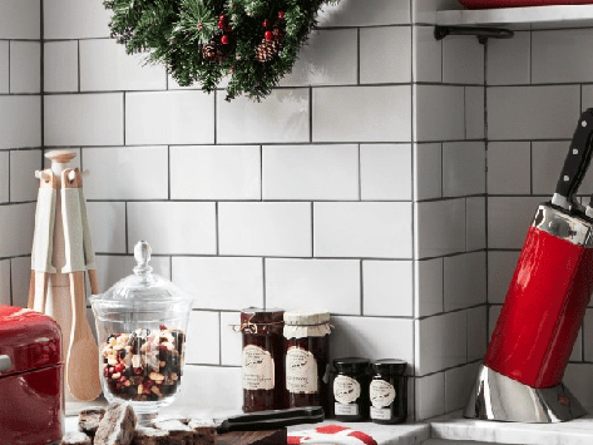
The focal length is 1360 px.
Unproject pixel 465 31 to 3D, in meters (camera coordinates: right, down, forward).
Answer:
(0.28, -0.31, 2.21)

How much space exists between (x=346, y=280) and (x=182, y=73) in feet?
1.43

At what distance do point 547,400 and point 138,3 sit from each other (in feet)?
3.07

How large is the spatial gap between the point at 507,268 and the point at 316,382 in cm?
41

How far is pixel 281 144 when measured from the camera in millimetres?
2286

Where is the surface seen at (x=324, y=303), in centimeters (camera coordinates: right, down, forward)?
(5, 14, 227)

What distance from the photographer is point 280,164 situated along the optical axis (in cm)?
229

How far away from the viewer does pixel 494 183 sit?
2.38 m

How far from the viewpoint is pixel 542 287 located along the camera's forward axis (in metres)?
2.14

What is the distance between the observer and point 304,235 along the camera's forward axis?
228cm

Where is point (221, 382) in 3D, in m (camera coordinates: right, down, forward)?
(-0.13, 0.28, 2.36)

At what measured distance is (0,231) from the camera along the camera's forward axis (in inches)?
94.6

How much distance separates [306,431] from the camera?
2111mm

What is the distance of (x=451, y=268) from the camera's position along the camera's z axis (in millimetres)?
2284

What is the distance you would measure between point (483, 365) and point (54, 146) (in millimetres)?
879

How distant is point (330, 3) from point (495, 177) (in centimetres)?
45

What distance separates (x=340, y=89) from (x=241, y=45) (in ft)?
0.60

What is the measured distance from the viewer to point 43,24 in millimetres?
2493
